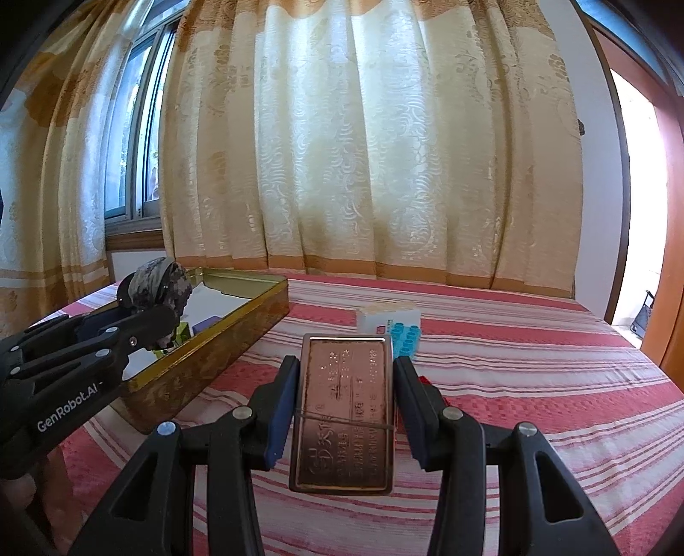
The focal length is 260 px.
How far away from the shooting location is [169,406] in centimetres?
16.4

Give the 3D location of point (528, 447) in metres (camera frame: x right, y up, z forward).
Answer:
(0.053, -0.044, 0.053)

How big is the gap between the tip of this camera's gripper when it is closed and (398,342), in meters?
0.12

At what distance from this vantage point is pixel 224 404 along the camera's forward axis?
0.617 feet

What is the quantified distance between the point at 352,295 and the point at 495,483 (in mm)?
376

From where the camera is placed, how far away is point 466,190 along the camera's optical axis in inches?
18.28

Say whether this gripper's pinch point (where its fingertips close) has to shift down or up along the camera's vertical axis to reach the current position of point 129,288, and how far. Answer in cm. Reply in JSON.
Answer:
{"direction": "up", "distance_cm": 4.1}

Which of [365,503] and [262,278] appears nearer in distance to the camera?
[365,503]

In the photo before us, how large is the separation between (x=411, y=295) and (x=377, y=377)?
1.253 ft

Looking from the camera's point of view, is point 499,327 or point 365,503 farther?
point 499,327

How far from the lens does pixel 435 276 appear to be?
1.769 ft

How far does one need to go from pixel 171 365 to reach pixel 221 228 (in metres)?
0.49

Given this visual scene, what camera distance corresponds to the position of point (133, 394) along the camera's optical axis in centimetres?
13.2

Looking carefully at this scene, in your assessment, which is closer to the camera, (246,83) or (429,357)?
(429,357)

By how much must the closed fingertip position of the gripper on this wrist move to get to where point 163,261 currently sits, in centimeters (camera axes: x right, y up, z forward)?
(-11.6, 5.8, 0.7)

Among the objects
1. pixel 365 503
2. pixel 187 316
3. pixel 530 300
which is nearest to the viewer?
pixel 365 503

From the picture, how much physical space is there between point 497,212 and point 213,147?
65.5 centimetres

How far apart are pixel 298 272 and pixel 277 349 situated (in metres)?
0.32

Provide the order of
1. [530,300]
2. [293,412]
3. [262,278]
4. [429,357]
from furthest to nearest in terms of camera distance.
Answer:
[530,300] > [262,278] > [429,357] > [293,412]

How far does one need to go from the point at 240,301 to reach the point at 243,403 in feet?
0.76

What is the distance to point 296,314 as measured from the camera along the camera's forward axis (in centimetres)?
38.0

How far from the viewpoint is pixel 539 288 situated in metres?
0.50

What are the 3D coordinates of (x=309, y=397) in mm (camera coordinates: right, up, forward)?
(-15, -42, 103)

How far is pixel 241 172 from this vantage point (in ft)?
1.67

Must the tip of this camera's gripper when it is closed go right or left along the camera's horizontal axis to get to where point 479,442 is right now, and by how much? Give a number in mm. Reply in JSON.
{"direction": "right", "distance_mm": 36}

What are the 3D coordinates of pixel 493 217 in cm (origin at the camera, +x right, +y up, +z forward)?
(30.5, 16.0, 46.4)

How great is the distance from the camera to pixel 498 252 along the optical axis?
49.4 centimetres
